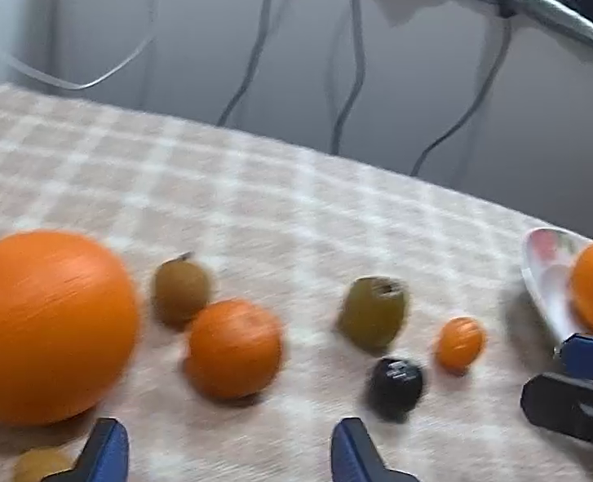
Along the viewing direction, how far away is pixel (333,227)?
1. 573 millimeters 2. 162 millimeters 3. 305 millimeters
3.
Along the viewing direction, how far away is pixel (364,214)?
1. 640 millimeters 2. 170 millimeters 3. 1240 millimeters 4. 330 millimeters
4.
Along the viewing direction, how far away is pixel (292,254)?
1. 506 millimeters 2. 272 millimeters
2.
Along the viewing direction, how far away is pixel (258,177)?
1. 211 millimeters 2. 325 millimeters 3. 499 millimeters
2.
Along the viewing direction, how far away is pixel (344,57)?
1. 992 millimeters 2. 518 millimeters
2.
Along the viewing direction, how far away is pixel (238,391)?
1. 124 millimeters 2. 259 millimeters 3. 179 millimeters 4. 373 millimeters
3.
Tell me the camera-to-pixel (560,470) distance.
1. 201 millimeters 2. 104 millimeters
1.
